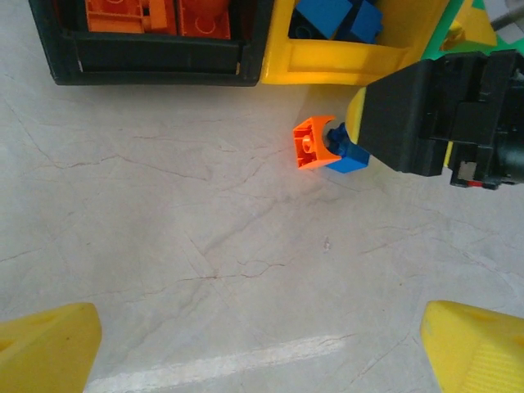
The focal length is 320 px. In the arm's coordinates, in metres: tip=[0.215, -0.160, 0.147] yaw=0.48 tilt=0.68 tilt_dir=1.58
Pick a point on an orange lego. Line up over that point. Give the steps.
Orange lego: at (108, 15)
Going straight down, the gripper lands at: (191, 276)
Gap right in the picture ≈ -0.057 m
Gap up in the picture ≈ 0.155 m
Picture right, in the arm's axes = (cos(yaw), sin(yaw)) = (cos(0.48), sin(0.48)) = (0.887, 0.462)
Picture up, in the arm's axes = (-sin(yaw), cos(yaw)) = (-0.462, 0.887)
Move = gap right × picture right + gap up × picture up = -0.057 × (0.887, 0.462) + 0.155 × (-0.462, 0.887) = (-0.122, 0.111) m
New position = tip + move = (0.215, -0.160) + (-0.122, 0.111) = (0.093, -0.049) m
Length of the move = √((-0.122)² + 0.111²) = 0.165 m
Lined up to begin with (within 0.02 m)? 0.165 ≥ 0.02, so no
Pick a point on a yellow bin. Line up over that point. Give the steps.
Yellow bin: at (293, 61)
Going straight down, the gripper lands at: (191, 276)
Gap right in the picture ≈ 0.056 m
Gap up in the picture ≈ 0.138 m
Picture right, in the arm's axes = (cos(yaw), sin(yaw)) = (cos(0.48), sin(0.48)) = (0.887, 0.462)
Picture up, in the arm's axes = (-sin(yaw), cos(yaw)) = (-0.462, 0.887)
Move = gap right × picture right + gap up × picture up = 0.056 × (0.887, 0.462) + 0.138 × (-0.462, 0.887) = (-0.014, 0.148) m
New position = tip + move = (0.215, -0.160) + (-0.014, 0.148) = (0.201, -0.012) m
Length of the move = √((-0.014)² + 0.148²) = 0.149 m
Lined up to begin with (within 0.02 m)? 0.149 ≥ 0.02, so no
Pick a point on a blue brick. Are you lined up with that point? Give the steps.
Blue brick: at (324, 14)
Going straight down, the gripper lands at: (191, 276)
Gap right in the picture ≈ 0.081 m
Gap up in the picture ≈ 0.180 m
Picture right, in the arm's axes = (cos(yaw), sin(yaw)) = (cos(0.48), sin(0.48)) = (0.887, 0.462)
Picture up, in the arm's axes = (-sin(yaw), cos(yaw)) = (-0.462, 0.887)
Move = gap right × picture right + gap up × picture up = 0.081 × (0.887, 0.462) + 0.180 × (-0.462, 0.887) = (-0.011, 0.197) m
New position = tip + move = (0.215, -0.160) + (-0.011, 0.197) = (0.204, 0.037) m
Length of the move = √((-0.011)² + 0.197²) = 0.197 m
Lined up (within 0.02 m)? 0.197 ≥ 0.02, so no
